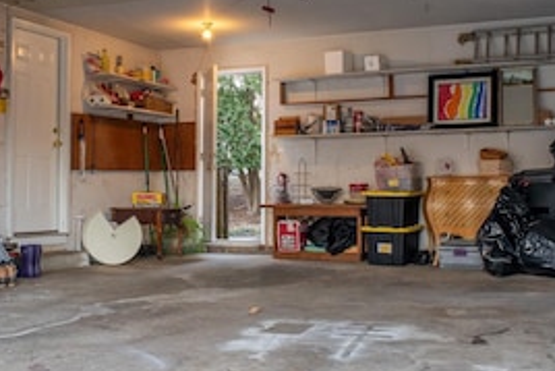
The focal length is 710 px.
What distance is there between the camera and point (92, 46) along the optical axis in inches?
320

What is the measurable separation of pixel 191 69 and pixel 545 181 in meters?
4.72

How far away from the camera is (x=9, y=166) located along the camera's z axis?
6.85m

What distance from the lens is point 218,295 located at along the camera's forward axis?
5.65m

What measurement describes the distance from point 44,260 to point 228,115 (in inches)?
130

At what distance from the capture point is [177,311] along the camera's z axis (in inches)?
192

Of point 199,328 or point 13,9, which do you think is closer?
point 199,328

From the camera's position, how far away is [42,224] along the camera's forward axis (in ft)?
24.1

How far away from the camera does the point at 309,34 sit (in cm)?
882

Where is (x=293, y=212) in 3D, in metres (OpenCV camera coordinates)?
(0.17, 0.31, 8.39)

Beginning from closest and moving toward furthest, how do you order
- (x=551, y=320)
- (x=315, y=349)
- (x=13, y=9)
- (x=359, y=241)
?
(x=315, y=349)
(x=551, y=320)
(x=13, y=9)
(x=359, y=241)

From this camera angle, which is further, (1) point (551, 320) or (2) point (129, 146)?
(2) point (129, 146)

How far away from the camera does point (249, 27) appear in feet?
27.4

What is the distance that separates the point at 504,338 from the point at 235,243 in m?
5.59

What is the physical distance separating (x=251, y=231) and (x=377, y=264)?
2.19m

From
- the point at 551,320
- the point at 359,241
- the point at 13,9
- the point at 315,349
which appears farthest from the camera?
the point at 359,241

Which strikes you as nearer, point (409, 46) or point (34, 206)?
point (34, 206)

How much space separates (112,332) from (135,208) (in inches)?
162

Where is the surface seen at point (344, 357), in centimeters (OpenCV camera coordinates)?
(33, 85, 357)

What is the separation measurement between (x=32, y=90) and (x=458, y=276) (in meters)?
4.66

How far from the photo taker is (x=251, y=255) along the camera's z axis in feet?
28.7

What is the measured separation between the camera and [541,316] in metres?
4.71

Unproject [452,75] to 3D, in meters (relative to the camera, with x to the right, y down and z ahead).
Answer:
(2.01, -1.27, 8.24)
